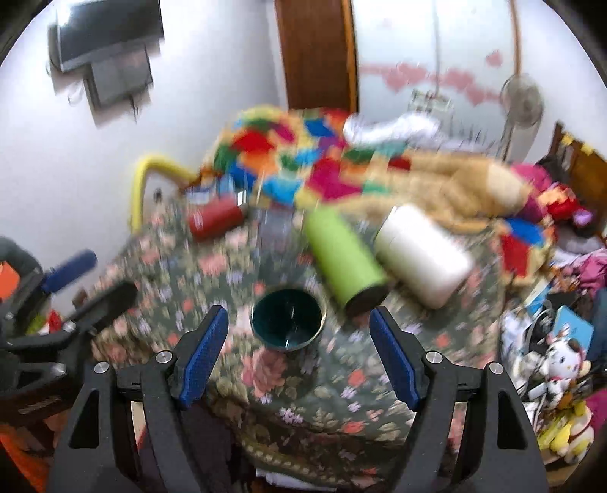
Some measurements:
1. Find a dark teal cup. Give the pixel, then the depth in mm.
(288,317), 259 millimetres
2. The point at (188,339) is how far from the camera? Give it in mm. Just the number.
83
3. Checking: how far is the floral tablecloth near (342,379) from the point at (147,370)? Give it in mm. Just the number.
234
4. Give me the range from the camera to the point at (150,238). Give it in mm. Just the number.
532
